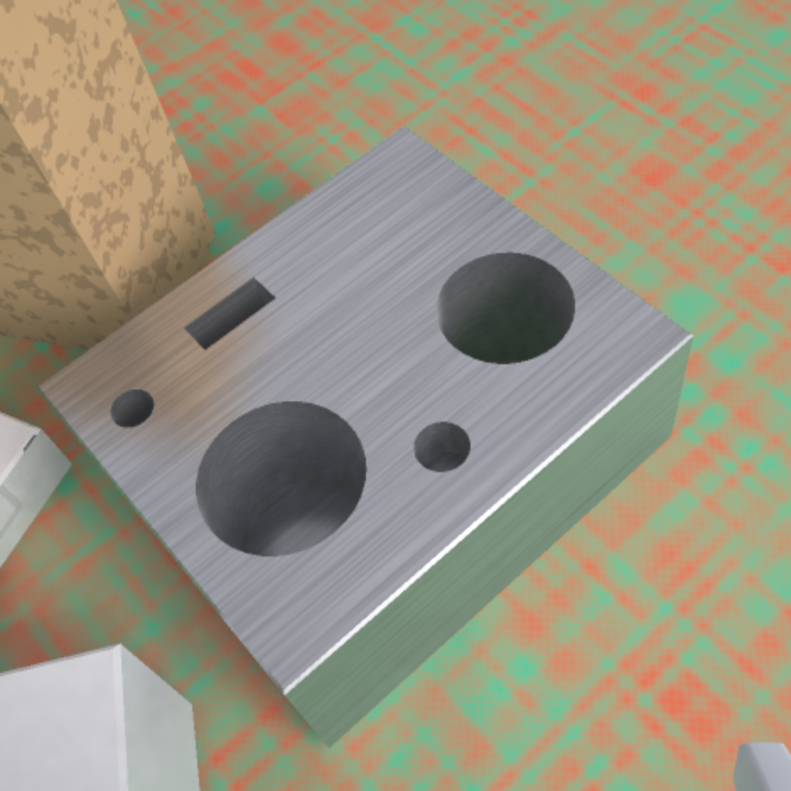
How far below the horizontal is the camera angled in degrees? 57
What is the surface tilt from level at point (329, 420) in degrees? 89
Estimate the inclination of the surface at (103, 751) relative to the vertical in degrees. 90
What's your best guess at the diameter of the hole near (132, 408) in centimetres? 0.8
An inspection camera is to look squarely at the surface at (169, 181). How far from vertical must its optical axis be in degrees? 90
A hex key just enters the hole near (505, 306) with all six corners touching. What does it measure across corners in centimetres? 2.6
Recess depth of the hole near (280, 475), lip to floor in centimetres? 3.3
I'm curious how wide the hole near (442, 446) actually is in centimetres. 1.0
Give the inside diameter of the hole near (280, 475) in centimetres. 3.0
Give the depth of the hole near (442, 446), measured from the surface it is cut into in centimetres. 1.1
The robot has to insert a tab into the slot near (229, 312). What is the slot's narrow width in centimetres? 0.8
